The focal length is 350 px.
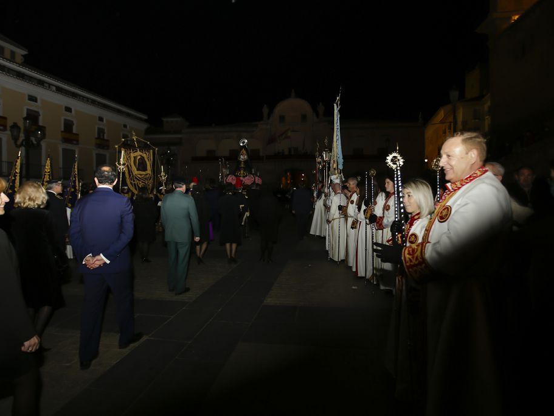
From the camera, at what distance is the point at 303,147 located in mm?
41050

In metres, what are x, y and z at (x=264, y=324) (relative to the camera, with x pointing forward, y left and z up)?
(4.72, 0.17, -1.58)

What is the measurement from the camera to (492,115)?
77.7 ft

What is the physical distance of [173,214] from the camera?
619 centimetres

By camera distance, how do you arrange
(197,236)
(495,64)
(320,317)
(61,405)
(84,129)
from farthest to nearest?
1. (84,129)
2. (495,64)
3. (197,236)
4. (320,317)
5. (61,405)

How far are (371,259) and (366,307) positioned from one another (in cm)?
170

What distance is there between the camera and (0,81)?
25167mm

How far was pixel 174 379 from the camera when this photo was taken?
335 cm

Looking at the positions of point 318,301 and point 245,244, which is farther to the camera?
point 245,244

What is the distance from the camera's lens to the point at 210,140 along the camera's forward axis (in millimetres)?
43379

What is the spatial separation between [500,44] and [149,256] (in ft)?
79.3

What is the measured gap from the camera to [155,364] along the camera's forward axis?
144 inches

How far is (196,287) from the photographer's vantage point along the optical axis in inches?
262

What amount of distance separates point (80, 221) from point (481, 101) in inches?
1701

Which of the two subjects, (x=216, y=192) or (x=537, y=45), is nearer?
(x=216, y=192)

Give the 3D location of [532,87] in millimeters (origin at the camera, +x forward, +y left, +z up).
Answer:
(19177, -13841, 6532)

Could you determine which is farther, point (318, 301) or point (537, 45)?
point (537, 45)

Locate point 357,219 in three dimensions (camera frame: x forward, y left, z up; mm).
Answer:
(7527, -1719, -246)

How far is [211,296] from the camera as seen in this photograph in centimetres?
604

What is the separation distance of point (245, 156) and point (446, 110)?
3480 centimetres

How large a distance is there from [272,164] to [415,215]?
36.1 meters

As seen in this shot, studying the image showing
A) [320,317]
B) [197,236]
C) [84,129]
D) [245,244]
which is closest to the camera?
[320,317]

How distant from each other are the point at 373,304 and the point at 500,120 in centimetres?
2270
